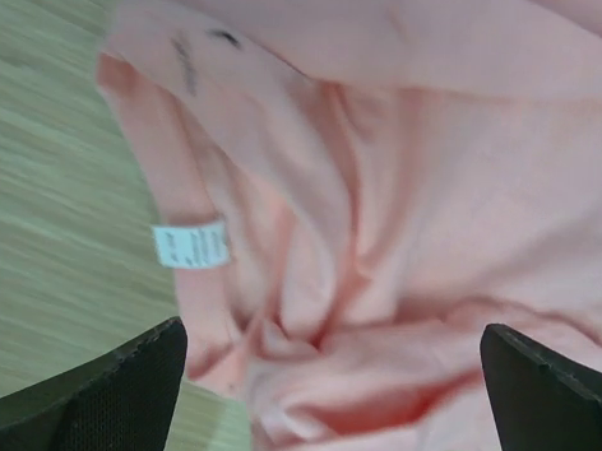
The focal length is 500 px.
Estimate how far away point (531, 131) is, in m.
0.243
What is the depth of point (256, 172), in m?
0.242
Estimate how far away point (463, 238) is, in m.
0.268
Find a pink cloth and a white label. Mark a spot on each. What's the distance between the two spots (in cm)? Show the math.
Pink cloth: at (434, 154), depth ≈ 24.7 cm
White label: at (183, 246), depth ≈ 25.2 cm
Gap across the image ≈ 13.3 cm
Depth gap = 25.2 - 24.7 = 0.5 cm
Total distance = √(gap across the image² + depth gap²) = √(13.3² + 0.5²) = 13.3 cm
